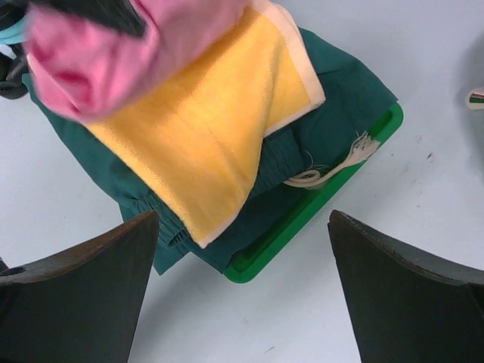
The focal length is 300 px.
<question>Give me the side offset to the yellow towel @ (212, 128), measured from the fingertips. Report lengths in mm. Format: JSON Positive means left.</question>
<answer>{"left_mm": 31}</answer>
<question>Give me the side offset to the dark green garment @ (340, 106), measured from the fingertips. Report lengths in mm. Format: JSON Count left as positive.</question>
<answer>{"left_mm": -99}</answer>
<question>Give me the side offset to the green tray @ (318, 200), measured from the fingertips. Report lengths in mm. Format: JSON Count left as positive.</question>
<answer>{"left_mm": -73}</answer>
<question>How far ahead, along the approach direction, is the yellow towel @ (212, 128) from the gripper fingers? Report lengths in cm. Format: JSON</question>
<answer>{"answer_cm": 14.7}</answer>
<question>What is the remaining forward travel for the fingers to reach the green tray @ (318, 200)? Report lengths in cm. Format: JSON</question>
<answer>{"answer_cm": 9.0}</answer>
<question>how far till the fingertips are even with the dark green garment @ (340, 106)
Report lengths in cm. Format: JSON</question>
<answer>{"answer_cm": 17.2}</answer>
